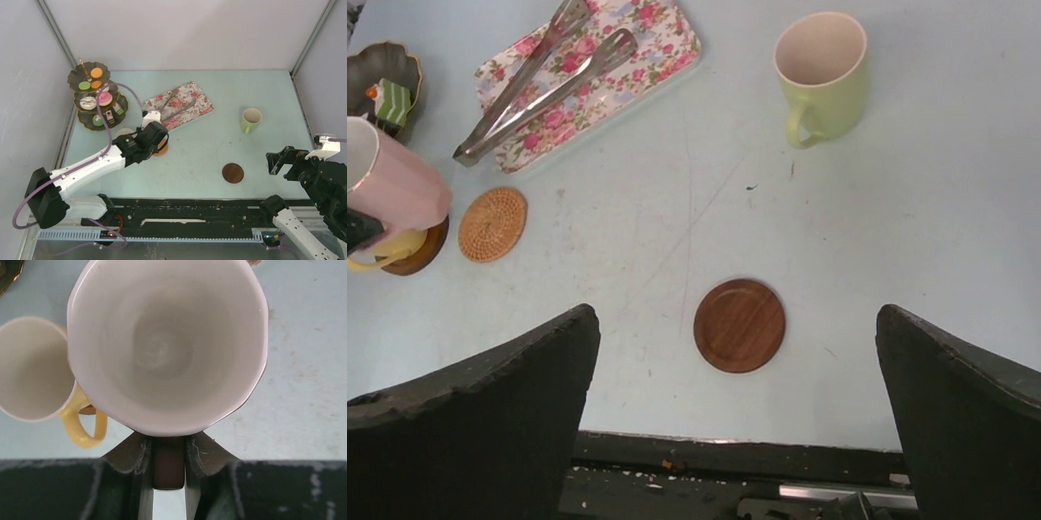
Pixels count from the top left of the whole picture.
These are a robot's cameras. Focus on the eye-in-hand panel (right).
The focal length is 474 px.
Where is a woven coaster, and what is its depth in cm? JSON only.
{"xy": [493, 224], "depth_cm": 58.2}
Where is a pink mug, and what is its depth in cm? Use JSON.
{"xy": [372, 175], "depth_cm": 41.0}
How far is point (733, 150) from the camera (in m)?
0.52
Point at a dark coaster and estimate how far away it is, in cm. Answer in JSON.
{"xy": [424, 253], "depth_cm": 59.0}
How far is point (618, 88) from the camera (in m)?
0.60
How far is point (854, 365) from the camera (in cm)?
41.4
